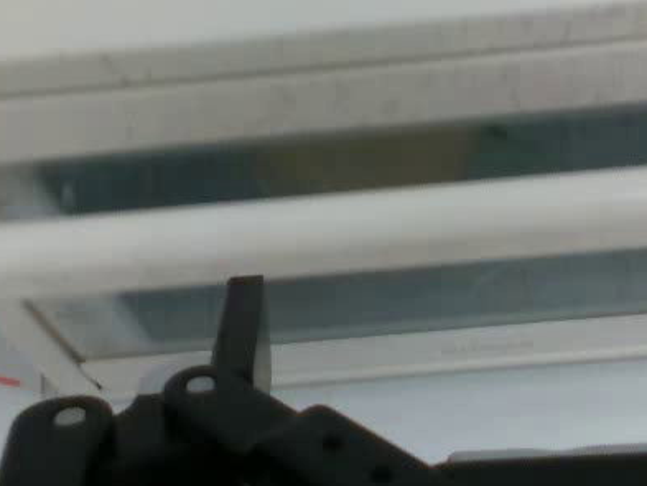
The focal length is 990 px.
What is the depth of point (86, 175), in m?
0.328
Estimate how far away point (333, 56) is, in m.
0.276
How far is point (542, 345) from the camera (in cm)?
49.8
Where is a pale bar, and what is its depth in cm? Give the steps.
Pixel: (422, 226)
Opposite edges: (385, 190), (392, 269)
Apparent span = √((392 − 385)² + (269 − 190)²) = 79 px
Real span ≈ 2.2 cm
Depth = focal length × real span ÷ apparent span = 990 × 2.2 ÷ 79 = 27.6 cm
